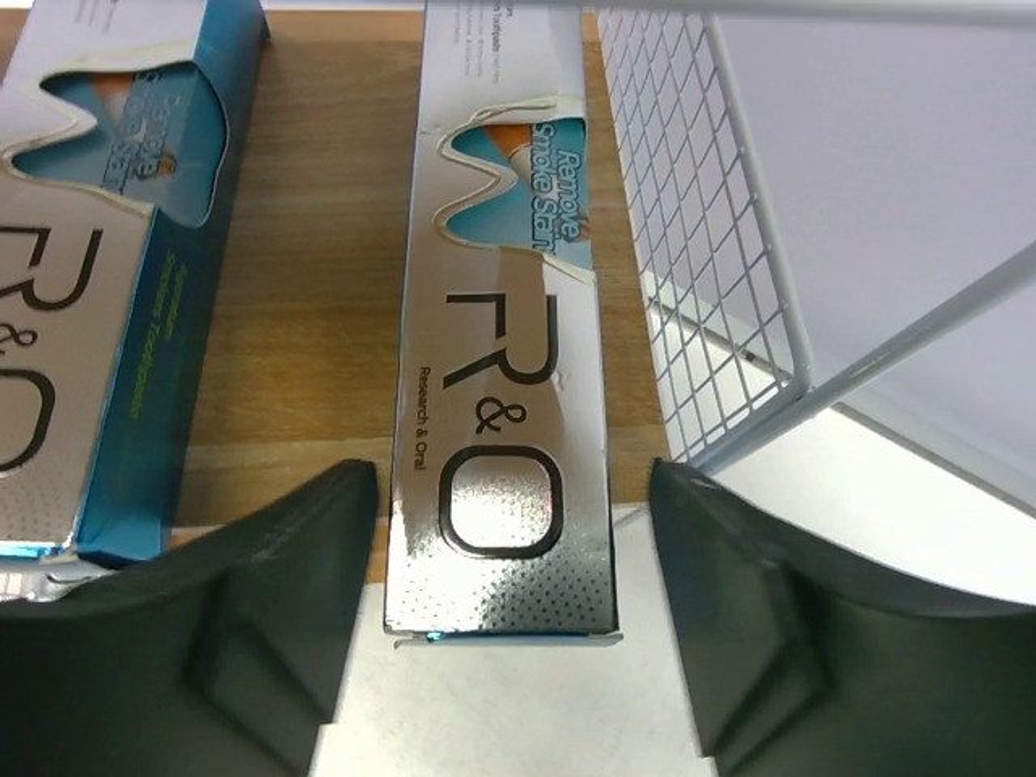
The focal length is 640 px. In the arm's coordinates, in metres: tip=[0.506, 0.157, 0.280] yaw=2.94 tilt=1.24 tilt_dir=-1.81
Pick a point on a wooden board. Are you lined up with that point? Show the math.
Wooden board: pixel (297, 397)
Where the gripper would land if lowered vertically: (502, 466)
Offset right in the picture: about -0.055 m
Offset up in the picture: about 0.025 m
Picture right, in the arm's axes = (cos(yaw), sin(yaw)) = (cos(2.94), sin(2.94)) = (-0.980, 0.200)
Picture up, in the arm's axes = (-sin(yaw), cos(yaw)) = (-0.200, -0.980)
Move = offset right * picture right + offset up * picture up = -0.055 * (-0.980, 0.200) + 0.025 * (-0.200, -0.980) = (0.049, -0.036) m
Target = tip + move = (0.506, 0.157) + (0.049, -0.036) = (0.555, 0.121) m
Length of the move = sqrt(0.049^2 + (-0.036)^2) = 0.061 m
Lined up (within 0.02 m)? 0.061 >= 0.02, so no
